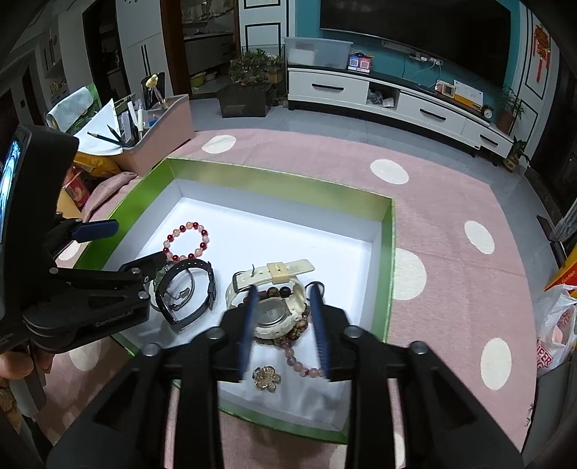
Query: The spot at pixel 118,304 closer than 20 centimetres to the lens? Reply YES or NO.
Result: YES.
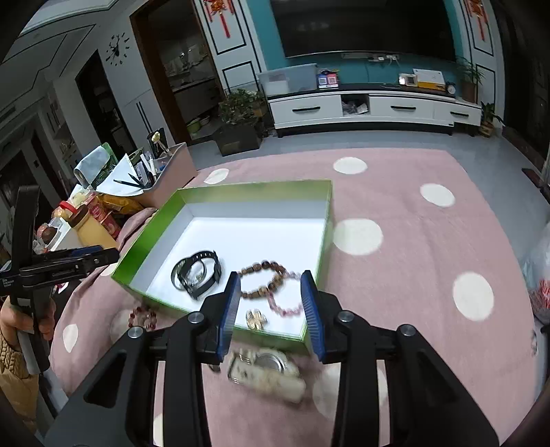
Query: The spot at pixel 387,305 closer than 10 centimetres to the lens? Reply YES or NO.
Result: NO.
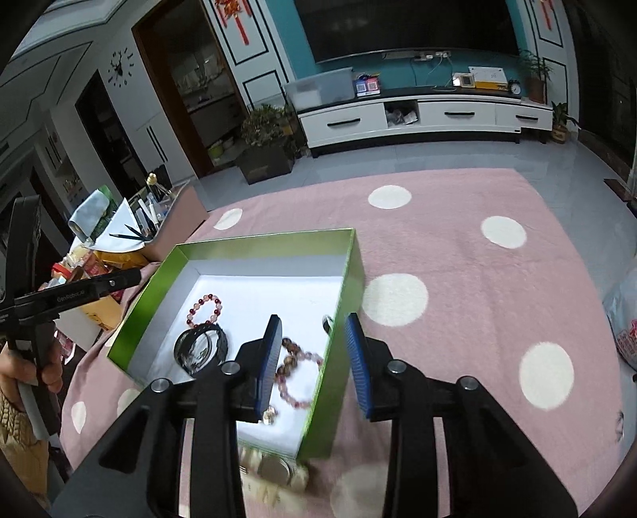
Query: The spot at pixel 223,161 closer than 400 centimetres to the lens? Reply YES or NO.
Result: YES.
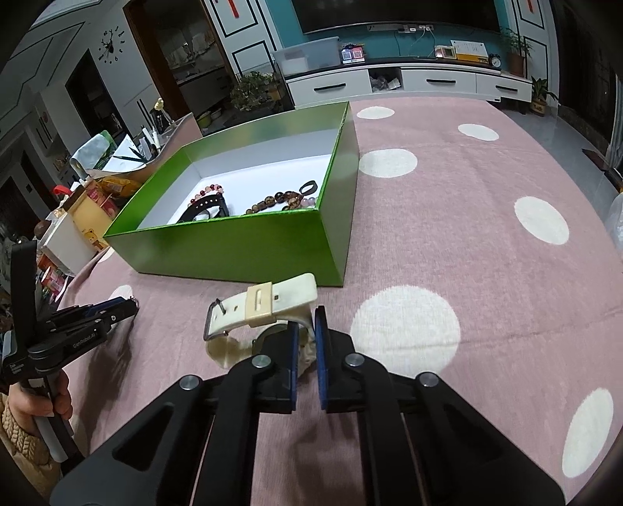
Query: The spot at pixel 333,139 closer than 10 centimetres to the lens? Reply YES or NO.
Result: NO.
